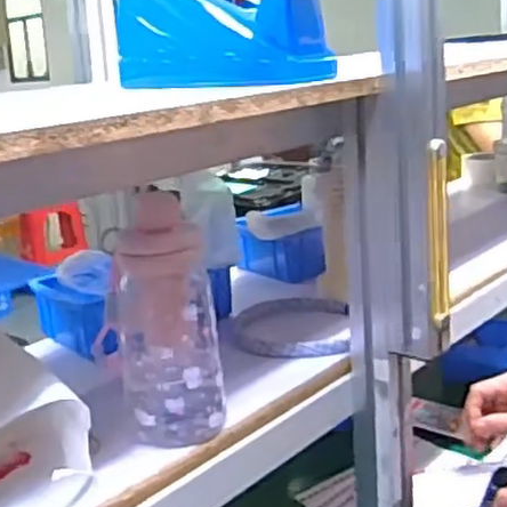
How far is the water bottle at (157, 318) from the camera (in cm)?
60.1
